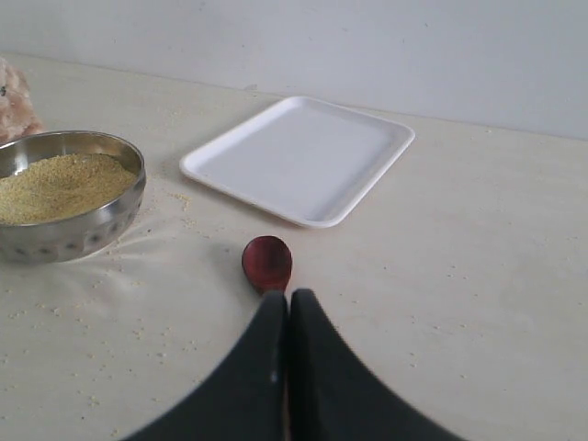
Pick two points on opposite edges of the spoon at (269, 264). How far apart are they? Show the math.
Physical span ≈ 4.0 cm
Edge pixels: (243, 269), (291, 260)
Apparent span = √((291 - 243)² + (269 - 260)²) = 49 px
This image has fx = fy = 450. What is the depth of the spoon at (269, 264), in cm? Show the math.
Depth = focal length × physical span / apparent span = 450 × 4.0 / 49 = 36.7 cm
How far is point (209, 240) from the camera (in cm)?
40.9
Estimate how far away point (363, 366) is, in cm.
8.2
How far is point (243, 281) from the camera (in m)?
0.370
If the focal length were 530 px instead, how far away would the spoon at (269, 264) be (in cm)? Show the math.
Depth = focal length × physical span / apparent span = 530 × 4.0 / 49 = 43.3 cm
